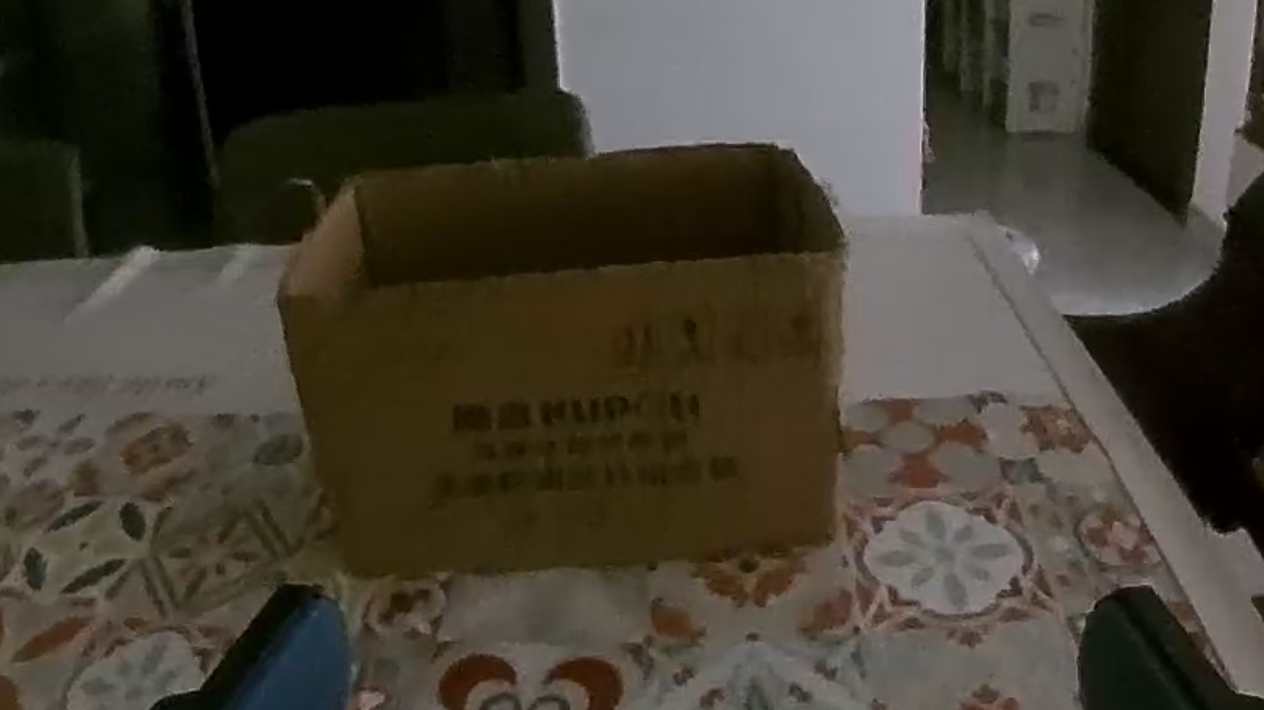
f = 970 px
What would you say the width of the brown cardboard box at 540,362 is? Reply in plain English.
The physical width of the brown cardboard box at 540,362 comes out to 223 millimetres.

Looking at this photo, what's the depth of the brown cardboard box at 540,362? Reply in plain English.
Looking through the camera, the brown cardboard box at 540,362 is about 375 millimetres away.

